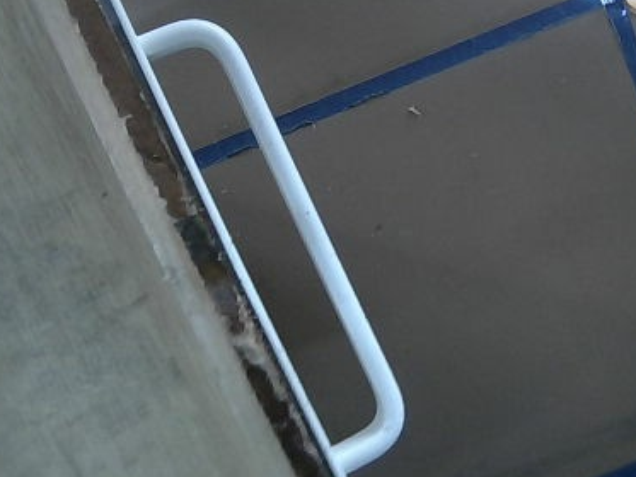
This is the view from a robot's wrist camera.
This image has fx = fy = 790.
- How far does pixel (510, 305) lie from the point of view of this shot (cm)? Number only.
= 41.0
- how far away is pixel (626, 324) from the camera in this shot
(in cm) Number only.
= 41.1
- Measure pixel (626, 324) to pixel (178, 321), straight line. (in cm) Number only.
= 24.1
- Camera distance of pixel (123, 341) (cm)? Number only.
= 29.9
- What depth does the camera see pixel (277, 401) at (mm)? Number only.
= 240
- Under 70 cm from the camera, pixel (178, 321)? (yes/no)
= Yes.
